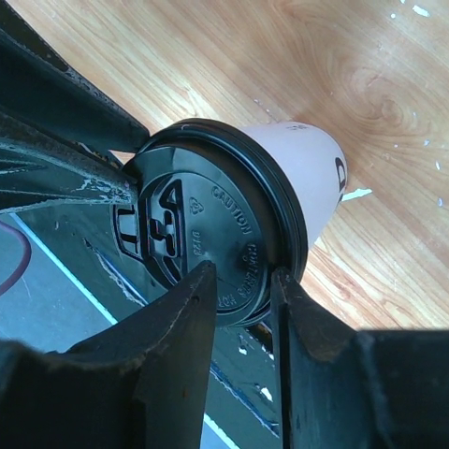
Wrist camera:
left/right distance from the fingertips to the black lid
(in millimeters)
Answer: 10 mm left
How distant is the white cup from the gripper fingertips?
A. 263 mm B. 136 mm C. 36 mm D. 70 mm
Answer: D. 70 mm
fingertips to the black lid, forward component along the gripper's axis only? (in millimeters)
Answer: 15 mm
